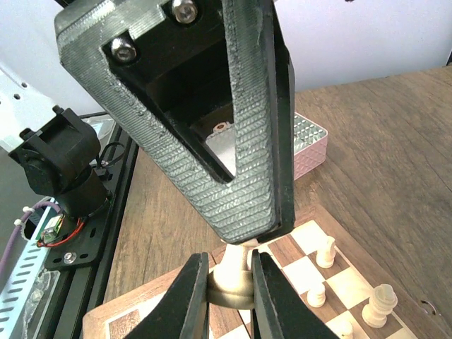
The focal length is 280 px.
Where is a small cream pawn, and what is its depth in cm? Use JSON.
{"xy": [327, 251], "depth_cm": 25.6}
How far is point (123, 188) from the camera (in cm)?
44.1
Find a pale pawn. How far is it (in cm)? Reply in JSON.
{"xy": [316, 296], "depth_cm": 24.2}
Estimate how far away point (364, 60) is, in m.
0.626
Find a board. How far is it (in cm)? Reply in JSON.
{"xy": [355, 273], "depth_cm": 26.6}
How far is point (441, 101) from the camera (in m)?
0.488
